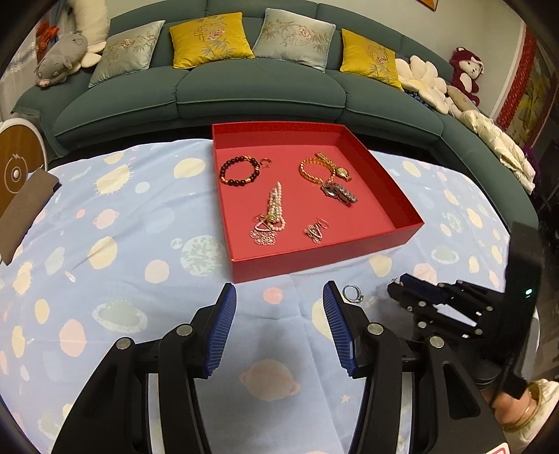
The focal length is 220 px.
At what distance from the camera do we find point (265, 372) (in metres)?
0.17

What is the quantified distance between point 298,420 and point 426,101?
1.58m

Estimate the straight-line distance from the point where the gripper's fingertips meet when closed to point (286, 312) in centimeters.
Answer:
8.2

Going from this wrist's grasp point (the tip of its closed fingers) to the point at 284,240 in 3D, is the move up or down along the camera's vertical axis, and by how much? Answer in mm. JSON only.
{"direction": "up", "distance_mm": 28}

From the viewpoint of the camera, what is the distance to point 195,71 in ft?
2.29

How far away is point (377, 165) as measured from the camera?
11.91 inches

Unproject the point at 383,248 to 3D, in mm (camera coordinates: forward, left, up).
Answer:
(257, -133, -18)

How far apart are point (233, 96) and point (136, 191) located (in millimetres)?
633

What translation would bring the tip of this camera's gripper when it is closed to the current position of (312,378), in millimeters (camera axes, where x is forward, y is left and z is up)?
(36, -30, -98)

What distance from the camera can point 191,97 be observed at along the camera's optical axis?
0.66 m

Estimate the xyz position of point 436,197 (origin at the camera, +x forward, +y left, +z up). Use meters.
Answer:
(0.366, -0.327, 0.079)

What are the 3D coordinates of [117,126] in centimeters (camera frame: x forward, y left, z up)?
(64.1, 69.5, 46.2)

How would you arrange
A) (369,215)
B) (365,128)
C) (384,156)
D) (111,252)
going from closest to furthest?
(111,252) → (369,215) → (384,156) → (365,128)

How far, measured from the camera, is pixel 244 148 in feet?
1.12

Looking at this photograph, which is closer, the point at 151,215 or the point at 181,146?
the point at 151,215

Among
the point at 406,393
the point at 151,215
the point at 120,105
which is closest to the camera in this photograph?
the point at 406,393

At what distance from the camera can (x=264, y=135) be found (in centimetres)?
33.7

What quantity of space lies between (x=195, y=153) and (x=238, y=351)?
299 millimetres

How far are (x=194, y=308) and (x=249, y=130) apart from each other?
27.8 centimetres

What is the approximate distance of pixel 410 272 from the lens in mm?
250

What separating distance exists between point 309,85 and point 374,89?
0.38 metres

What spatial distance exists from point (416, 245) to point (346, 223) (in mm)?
118

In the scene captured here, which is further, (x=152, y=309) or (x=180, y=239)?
(x=180, y=239)

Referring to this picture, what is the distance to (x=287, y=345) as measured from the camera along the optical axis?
18.3cm

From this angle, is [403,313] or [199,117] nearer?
[403,313]

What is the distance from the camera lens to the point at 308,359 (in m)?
0.18

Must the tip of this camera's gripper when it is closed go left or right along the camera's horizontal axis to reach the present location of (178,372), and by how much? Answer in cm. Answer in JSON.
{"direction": "left", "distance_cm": 3.3}
